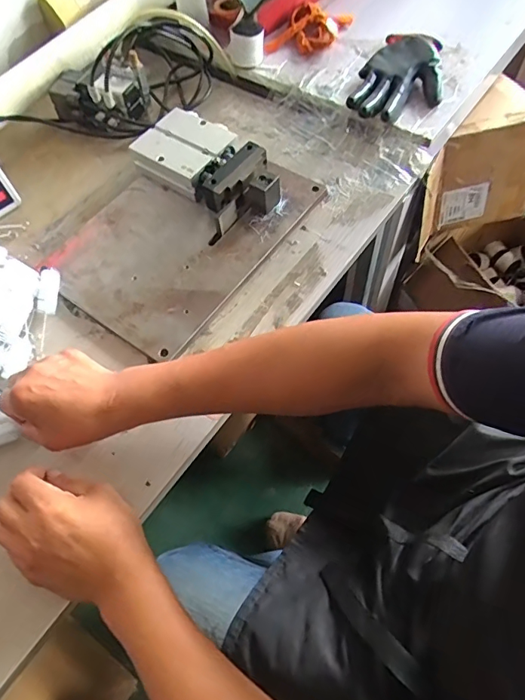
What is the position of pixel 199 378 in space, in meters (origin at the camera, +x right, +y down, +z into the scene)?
(-0.054, 0.024, 0.398)

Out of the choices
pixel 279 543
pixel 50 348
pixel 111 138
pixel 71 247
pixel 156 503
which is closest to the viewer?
pixel 156 503

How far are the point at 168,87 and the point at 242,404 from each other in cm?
59.7

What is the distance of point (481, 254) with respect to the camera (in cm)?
129.2

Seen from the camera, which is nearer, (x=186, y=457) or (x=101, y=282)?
(x=186, y=457)

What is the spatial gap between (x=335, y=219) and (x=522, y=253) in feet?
3.001

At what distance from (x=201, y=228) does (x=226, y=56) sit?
0.327 meters

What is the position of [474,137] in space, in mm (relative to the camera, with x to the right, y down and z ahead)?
(379, -379, 835)

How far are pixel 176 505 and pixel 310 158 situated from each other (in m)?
0.838

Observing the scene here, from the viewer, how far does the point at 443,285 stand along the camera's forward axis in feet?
3.311

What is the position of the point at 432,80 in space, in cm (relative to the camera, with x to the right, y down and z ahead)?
(23.9, -37.9, 65.7)

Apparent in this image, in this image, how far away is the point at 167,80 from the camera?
0.752m

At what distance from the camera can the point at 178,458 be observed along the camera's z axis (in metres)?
0.452

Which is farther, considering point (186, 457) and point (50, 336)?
point (50, 336)

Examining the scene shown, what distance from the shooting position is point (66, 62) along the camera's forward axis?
0.691 metres

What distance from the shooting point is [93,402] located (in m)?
0.410

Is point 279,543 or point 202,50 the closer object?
point 202,50

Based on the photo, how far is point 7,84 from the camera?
70.4cm

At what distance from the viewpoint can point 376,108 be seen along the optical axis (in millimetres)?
663

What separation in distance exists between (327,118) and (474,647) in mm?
646

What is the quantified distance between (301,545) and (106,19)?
824 mm

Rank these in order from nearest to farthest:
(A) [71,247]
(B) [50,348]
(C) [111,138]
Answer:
(B) [50,348], (A) [71,247], (C) [111,138]

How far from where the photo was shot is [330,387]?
0.379 meters
